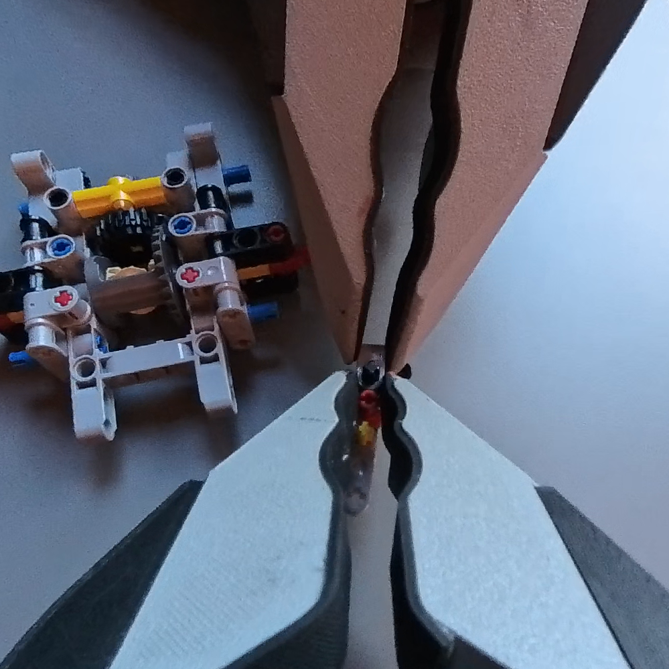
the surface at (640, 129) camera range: 0.209 m
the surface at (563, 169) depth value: 0.200 m
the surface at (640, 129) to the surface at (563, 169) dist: 0.036 m
